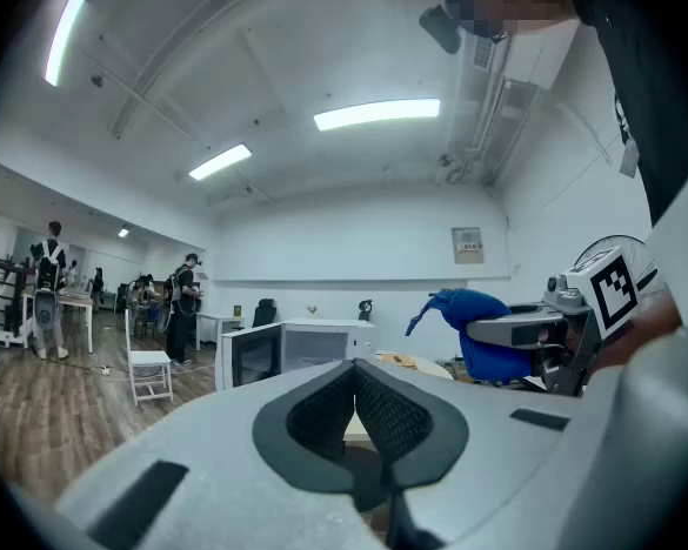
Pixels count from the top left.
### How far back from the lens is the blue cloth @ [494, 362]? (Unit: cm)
approximately 15 cm

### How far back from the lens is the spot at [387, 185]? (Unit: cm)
approximately 267 cm

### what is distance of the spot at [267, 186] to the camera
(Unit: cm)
approximately 292 cm

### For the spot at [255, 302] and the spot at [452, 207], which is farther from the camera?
the spot at [255, 302]

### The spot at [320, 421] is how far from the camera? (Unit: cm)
approximately 7 cm

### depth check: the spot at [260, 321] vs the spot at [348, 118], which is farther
the spot at [260, 321]

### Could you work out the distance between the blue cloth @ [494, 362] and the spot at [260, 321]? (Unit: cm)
approximately 320 cm

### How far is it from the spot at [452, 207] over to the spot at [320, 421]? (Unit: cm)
approximately 301 cm

